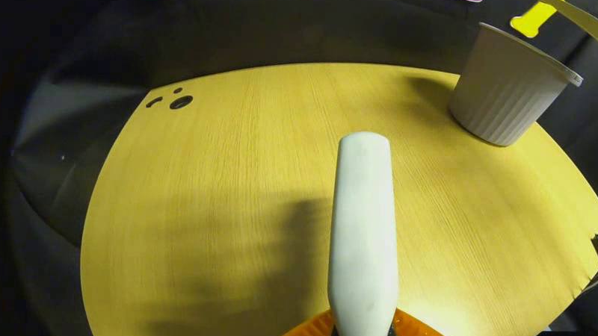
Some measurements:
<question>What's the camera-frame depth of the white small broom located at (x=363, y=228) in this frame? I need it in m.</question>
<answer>Roughly 0.100 meters</answer>
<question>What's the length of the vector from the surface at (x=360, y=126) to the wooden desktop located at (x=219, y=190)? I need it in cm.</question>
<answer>Roughly 19.0 centimeters</answer>
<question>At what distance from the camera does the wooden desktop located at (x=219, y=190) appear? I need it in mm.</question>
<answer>Roughly 237 millimeters</answer>
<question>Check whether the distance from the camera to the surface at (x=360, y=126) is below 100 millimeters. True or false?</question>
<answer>False</answer>
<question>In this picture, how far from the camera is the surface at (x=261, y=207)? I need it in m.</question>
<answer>Roughly 0.220 meters</answer>
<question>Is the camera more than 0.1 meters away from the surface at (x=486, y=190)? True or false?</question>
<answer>True</answer>
